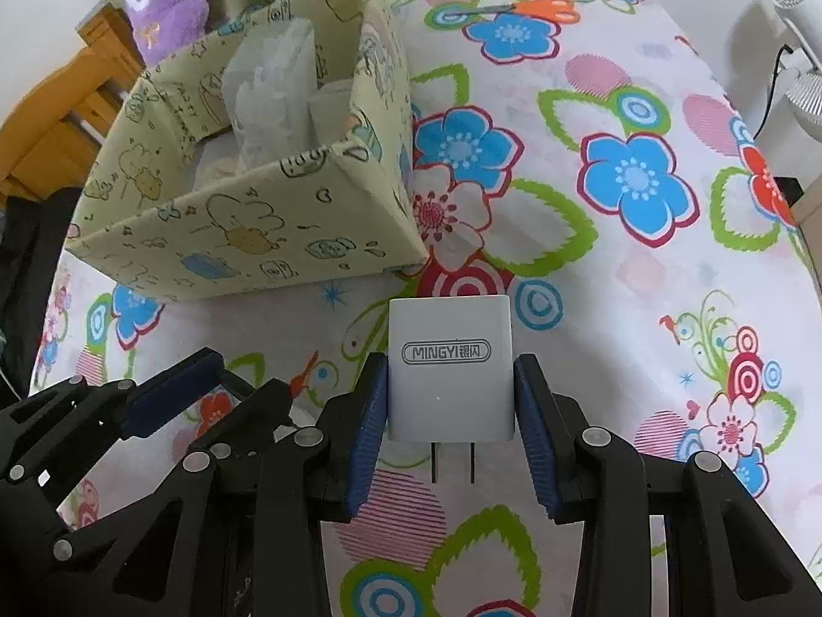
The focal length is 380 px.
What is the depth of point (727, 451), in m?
0.145
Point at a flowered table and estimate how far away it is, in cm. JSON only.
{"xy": [639, 278], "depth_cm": 18.9}
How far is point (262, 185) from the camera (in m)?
0.120
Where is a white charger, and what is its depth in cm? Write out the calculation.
Pixel: (449, 368)
Edges: (448, 297), (452, 443)
Size in pixels = √((452 − 448)² + (443 − 297)²) = 146 px
Physical size ≈ 4.6 cm
Depth = focal length × physical size / size in pixels = 380 × 4.6 / 146 = 12.0 cm
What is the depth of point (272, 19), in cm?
18.5
